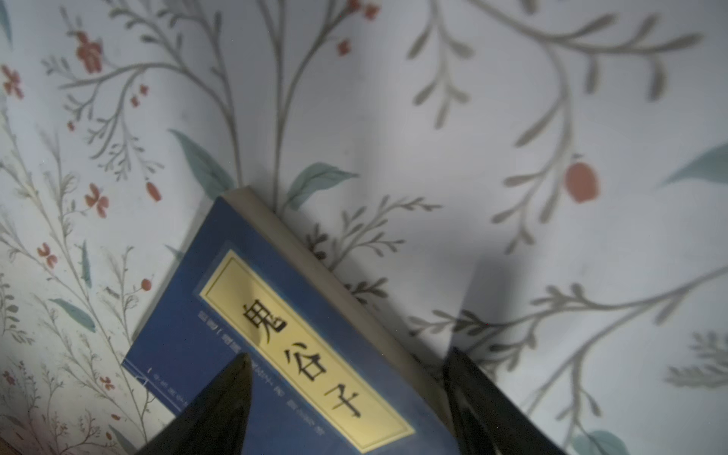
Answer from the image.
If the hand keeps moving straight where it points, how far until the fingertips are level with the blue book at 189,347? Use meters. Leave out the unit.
0.013
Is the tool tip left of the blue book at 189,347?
nope
